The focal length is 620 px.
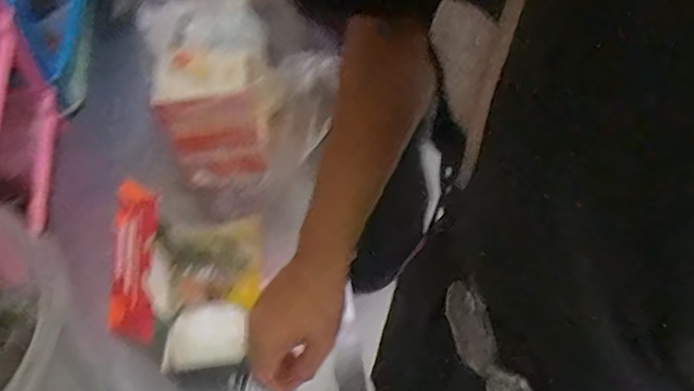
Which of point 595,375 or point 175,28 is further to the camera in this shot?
point 175,28

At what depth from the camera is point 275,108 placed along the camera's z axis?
732 mm

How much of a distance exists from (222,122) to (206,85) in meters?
0.046

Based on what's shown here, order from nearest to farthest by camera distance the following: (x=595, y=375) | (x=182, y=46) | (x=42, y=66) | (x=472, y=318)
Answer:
(x=595, y=375), (x=472, y=318), (x=182, y=46), (x=42, y=66)

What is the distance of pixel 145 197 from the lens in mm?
654

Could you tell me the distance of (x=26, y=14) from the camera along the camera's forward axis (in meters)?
0.810

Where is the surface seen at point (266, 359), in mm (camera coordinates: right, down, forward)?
(-71, 143, 527)

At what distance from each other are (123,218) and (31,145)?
26.3 centimetres

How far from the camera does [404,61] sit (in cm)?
49.1

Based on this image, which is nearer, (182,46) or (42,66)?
(182,46)

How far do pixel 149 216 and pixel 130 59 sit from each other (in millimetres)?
402

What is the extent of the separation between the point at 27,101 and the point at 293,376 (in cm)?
55.3

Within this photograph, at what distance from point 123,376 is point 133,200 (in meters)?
0.210

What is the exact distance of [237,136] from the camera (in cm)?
73.5

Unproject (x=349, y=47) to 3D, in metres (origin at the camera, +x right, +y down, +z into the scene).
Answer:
(0.001, -0.115, 0.485)

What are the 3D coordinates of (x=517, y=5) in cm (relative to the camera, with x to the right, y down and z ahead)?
(6.1, -6.8, 23.1)

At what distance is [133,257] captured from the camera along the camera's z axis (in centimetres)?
60.2

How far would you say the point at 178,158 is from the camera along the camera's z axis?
73.4cm

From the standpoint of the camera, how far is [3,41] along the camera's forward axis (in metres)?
0.679

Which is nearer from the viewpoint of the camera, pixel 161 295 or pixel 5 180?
pixel 161 295

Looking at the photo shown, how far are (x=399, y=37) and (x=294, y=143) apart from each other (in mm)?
312

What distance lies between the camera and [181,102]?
69.7 centimetres

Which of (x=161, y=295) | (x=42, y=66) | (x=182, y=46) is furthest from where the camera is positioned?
(x=42, y=66)
